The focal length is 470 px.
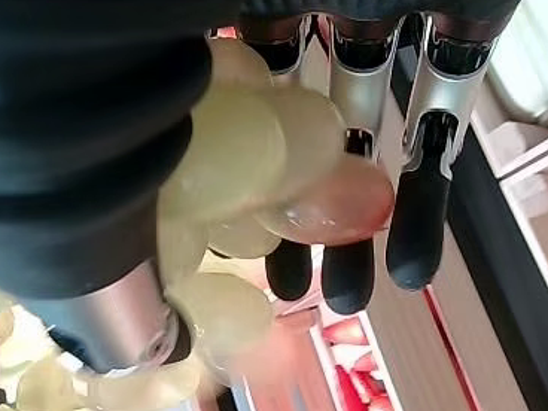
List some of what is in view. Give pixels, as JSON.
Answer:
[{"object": "lowest grapes", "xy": [244, 161]}]

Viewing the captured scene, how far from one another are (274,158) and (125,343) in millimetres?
41

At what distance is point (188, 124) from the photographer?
68mm

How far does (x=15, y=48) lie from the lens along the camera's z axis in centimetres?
4.7

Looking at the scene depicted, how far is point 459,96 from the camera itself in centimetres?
12.5

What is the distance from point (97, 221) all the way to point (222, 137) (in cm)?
2.4

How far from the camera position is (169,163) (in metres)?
0.066

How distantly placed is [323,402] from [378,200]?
63.7 cm

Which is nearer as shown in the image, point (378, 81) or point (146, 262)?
point (146, 262)

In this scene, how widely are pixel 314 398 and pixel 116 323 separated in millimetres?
647

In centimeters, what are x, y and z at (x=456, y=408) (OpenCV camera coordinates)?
(14.1, 15.6, 33.0)

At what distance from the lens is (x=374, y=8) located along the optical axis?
8.6 centimetres

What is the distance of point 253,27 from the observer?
0.132 meters

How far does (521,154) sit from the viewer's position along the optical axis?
0.372 m

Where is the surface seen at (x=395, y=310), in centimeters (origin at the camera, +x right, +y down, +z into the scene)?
(9.6, 8.2, 35.3)

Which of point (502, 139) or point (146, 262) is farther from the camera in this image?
point (502, 139)

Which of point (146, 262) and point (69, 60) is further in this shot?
point (146, 262)

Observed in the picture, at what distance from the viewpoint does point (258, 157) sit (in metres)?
0.078
